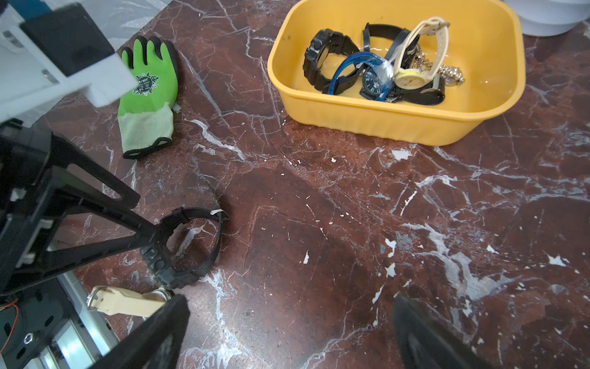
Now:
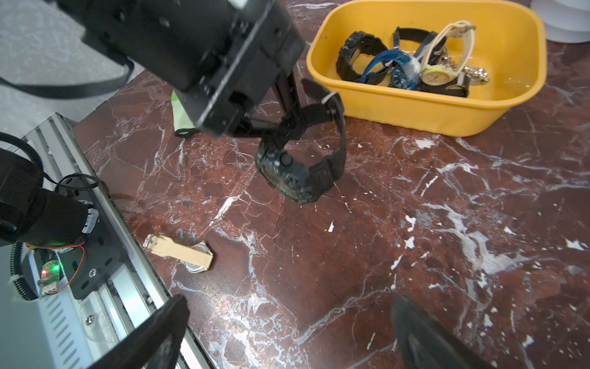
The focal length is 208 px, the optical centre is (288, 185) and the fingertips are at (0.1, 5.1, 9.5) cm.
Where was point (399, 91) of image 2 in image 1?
[372, 103]
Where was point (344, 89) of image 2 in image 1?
[311, 101]
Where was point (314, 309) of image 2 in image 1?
[292, 357]
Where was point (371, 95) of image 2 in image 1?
[341, 106]
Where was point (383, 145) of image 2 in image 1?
[358, 158]
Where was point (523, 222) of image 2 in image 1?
[505, 239]
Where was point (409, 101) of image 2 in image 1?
[383, 113]
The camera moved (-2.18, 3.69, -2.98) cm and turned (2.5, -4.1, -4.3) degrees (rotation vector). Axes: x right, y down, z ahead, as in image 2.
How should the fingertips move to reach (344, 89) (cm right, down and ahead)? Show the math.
Match in image 1: (311, 101)
Lens distortion: small, but non-square pixels can throw off triangulation
Depth by eye ≈ 25.2 cm
Right of the camera ≈ 6.8 cm
Down from the camera ≈ -10.8 cm
From the fingertips = (right, down, depth) − fingertips = (6.8, -10.8, 25.2) − (0.1, 5.1, 9.5) = (6.7, -15.9, 15.7) cm
Is that point where the fingertips would close? no
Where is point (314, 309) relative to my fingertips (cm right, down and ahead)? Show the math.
Match in image 1: (292, 357)
Lens distortion: small
With the camera's turn undone = (292, 357) rotated by (-2.5, 4.1, 4.3) degrees = (294, 374)
Shift in y = 374 − 309 = 65 px
Pixels from centre = 374 − 185 = 189 px
Depth = (focal length × move down − pixels from centre × move ahead) / shift = (208 × 3.69 − 189 × (-2.98)) / 65 = (767.52 − (-563.22)) / 65 = 1330.74 / 65 = 20.5 cm
Right of the camera ≈ 2.6 cm
Down from the camera ≈ 11.4 cm
From the fingertips = (right, down, depth) − fingertips = (2.6, 11.4, 20.5) − (0.1, 5.1, 9.5) = (2.5, 6.3, 11.0) cm
Is that point where the fingertips would close? no
